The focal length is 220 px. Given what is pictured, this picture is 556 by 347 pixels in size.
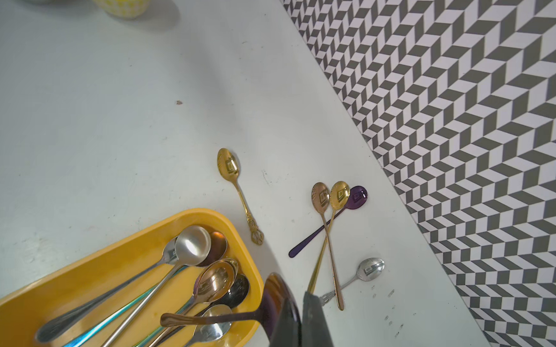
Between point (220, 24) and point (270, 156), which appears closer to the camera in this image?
point (270, 156)

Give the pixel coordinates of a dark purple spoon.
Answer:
(217, 319)

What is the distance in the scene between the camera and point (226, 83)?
0.485 m

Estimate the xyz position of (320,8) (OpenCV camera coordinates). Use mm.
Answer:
(116, -419, 599)

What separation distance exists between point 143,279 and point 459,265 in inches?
25.48

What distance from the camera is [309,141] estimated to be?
507 millimetres

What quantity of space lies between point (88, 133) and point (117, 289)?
0.737 ft

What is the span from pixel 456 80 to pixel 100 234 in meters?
0.634

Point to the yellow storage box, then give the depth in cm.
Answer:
(29, 300), 22.8 cm

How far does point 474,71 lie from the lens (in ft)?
1.248

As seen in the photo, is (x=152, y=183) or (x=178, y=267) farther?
(x=152, y=183)

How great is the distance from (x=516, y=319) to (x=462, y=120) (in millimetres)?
408

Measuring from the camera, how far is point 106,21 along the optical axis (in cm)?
43.4

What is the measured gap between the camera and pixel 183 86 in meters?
0.440

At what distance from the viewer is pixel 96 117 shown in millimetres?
356

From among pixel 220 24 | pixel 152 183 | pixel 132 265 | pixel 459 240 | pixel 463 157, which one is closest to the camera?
pixel 132 265

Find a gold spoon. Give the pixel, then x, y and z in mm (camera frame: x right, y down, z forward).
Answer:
(236, 186), at (-72, 24, 389)

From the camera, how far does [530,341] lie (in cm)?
42.3

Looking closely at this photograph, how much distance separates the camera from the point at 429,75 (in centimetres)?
43.8

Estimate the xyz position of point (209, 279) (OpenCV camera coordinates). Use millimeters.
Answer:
(-94, 138, 296)
